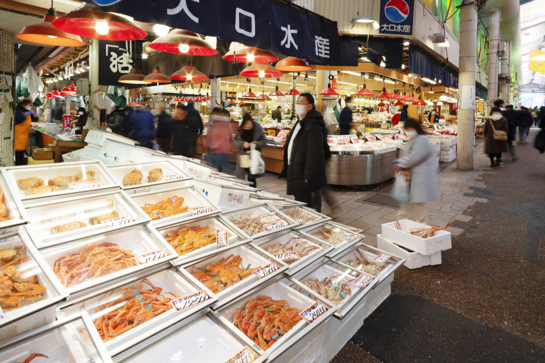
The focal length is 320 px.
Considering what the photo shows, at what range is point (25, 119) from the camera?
7789mm

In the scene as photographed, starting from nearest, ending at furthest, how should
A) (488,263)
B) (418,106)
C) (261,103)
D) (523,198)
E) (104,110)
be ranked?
(488,263), (523,198), (104,110), (418,106), (261,103)

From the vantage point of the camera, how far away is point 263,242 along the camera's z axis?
117 inches

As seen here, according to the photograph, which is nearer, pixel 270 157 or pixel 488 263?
pixel 488 263

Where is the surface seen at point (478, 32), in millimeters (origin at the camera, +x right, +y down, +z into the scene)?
(14475, -10468, 22828)

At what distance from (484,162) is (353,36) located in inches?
281

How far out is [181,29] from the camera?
3.13m

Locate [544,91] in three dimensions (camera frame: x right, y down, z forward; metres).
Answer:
(54.39, -17.92, 64.81)

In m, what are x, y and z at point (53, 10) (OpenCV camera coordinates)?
(-1.90, -1.48, 2.81)

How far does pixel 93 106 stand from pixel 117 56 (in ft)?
5.42

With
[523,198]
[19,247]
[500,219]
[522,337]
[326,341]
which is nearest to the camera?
[19,247]

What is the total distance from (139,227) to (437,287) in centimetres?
319

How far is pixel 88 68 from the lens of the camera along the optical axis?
35.6ft

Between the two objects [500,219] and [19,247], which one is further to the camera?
[500,219]

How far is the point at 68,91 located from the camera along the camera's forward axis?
45.8 ft

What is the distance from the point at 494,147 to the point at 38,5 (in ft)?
41.2

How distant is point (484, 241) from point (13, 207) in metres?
5.59

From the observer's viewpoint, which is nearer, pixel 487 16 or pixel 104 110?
pixel 104 110

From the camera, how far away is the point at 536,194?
7.41 m

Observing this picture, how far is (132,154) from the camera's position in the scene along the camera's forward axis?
13.9ft

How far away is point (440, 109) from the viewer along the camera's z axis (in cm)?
2592

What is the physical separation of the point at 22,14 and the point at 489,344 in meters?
7.19

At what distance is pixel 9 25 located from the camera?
5598 millimetres
